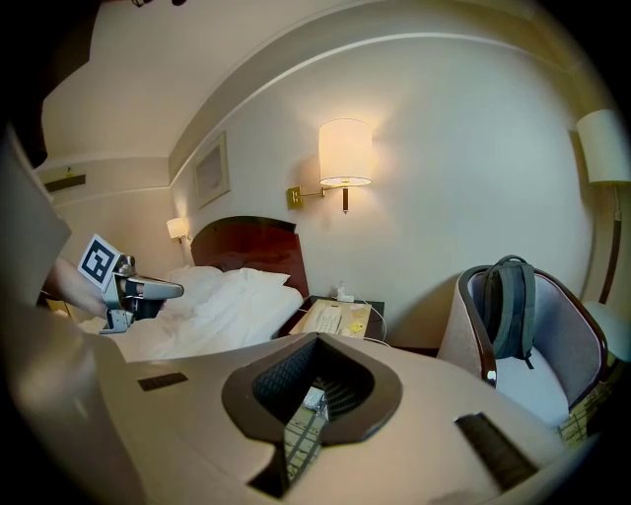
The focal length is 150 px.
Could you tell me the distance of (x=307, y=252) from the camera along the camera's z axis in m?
1.01

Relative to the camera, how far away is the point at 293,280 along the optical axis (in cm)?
110.8

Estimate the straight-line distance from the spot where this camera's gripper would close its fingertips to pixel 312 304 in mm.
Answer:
910

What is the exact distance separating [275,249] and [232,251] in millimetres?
598

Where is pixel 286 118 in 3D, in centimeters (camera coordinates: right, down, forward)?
(-19.5, -93.6, 80.2)

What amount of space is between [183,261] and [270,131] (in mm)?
2870

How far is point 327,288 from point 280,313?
0.36m

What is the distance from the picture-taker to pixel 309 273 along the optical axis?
1.05 meters

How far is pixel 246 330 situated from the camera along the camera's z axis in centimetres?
62.6

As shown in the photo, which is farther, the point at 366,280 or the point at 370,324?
the point at 366,280

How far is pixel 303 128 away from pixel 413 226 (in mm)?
883

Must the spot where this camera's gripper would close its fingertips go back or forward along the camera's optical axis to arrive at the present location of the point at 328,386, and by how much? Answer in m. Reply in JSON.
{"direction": "back", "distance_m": 0.023}

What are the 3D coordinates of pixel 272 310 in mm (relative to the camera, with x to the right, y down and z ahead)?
(-246, 320, 821)

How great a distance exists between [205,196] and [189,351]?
1681mm

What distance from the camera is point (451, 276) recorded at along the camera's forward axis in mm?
642

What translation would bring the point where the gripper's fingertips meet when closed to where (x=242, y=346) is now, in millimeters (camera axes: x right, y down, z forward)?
(-317, 355, 458)

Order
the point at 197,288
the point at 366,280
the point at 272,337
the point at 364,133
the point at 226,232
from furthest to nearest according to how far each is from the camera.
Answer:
the point at 226,232 > the point at 197,288 > the point at 366,280 > the point at 272,337 > the point at 364,133

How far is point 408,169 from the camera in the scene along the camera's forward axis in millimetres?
613

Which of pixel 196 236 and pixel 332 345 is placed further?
pixel 196 236

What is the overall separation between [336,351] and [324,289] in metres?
0.97

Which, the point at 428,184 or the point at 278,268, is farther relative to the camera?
the point at 278,268

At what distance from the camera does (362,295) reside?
0.91 m

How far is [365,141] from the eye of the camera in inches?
20.50

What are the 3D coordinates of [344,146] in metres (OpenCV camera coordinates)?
(0.122, -0.448, 0.528)

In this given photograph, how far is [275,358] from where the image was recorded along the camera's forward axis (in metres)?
0.07

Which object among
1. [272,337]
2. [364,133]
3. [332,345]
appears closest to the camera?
[332,345]

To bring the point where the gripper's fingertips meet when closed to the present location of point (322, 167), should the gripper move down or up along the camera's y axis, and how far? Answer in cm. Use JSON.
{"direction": "up", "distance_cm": 43.9}
